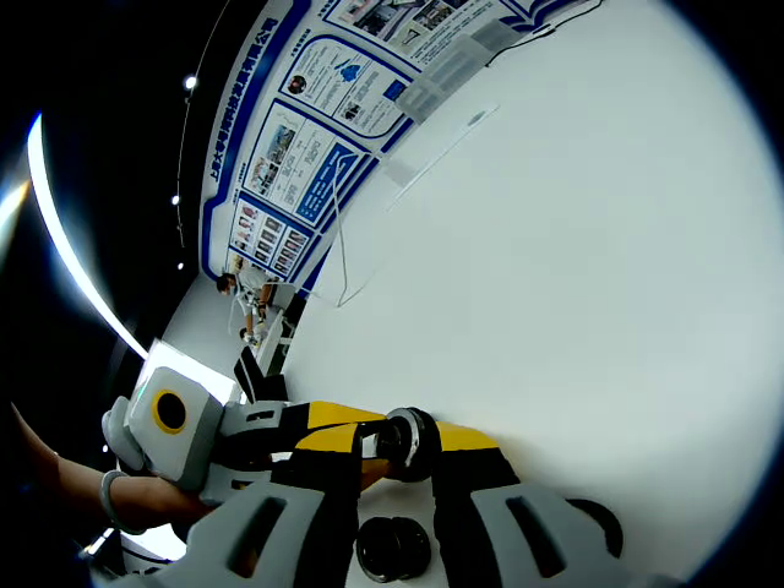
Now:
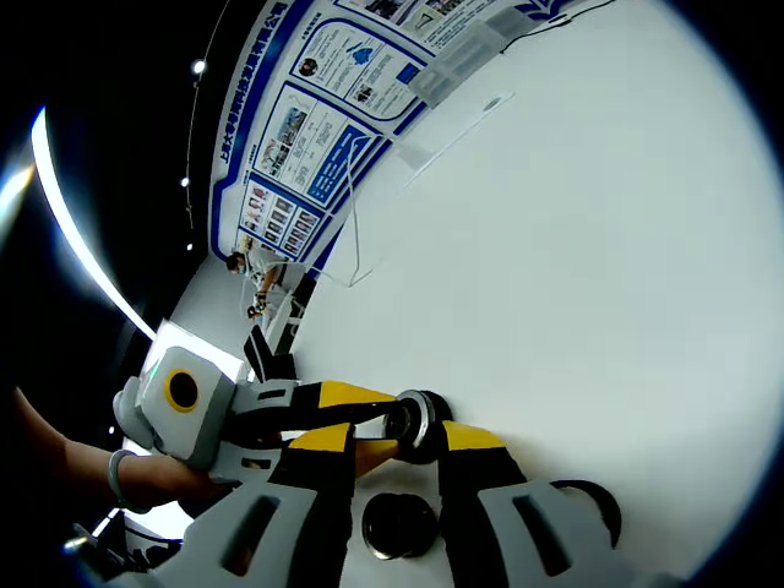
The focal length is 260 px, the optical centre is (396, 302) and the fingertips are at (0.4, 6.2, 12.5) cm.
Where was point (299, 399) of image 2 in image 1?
[287, 420]
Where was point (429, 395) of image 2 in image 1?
[418, 412]
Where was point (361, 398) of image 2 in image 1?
[351, 417]
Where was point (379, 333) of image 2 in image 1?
[367, 353]
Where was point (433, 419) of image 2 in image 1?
[423, 435]
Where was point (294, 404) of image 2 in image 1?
[283, 425]
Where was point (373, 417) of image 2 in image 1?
[364, 435]
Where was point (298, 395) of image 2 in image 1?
[286, 415]
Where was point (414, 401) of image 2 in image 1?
[404, 419]
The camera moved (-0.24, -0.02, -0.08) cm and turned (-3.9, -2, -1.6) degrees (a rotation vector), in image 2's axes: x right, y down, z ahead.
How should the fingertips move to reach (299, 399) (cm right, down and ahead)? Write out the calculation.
In image 1: (287, 420)
Lens distortion: too large to triangulate
Depth by eye ≈ 14.9 cm
Right of the camera ≈ -6.2 cm
Down from the camera ≈ 6.2 cm
Offset = (right, down, depth) − fingertips = (-6.2, 6.2, 14.9) − (0.4, 6.2, 12.5) = (-6.6, 0.0, 2.4) cm
Would closing now pinch that exact spot? no
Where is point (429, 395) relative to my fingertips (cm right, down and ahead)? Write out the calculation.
In image 1: (418, 412)
Lens distortion: small
Corrected for the turn = (418, 412) rotated by (3.9, 2, 1.6) degrees = (424, 393)
Disparity in x = 424 − 429 = -5 px, too small to triangulate
Depth by eye ≈ 13.7 cm
Right of the camera ≈ 1.8 cm
Down from the camera ≈ 5.1 cm
Offset = (right, down, depth) − fingertips = (1.8, 5.1, 13.7) − (0.4, 6.2, 12.5) = (1.4, -1.1, 1.2) cm
Would closing now pinch that exact spot? maybe
